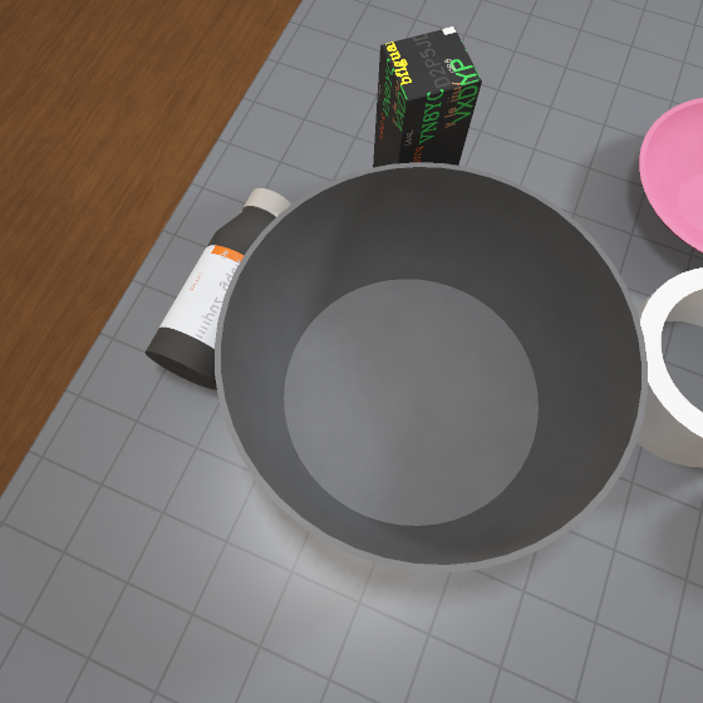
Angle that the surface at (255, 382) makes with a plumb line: 16°
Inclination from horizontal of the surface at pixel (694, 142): 36°
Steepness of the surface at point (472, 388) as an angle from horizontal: 0°
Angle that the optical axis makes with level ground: 71°
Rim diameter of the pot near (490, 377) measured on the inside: 7 inches
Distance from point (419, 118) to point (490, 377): 6 inches
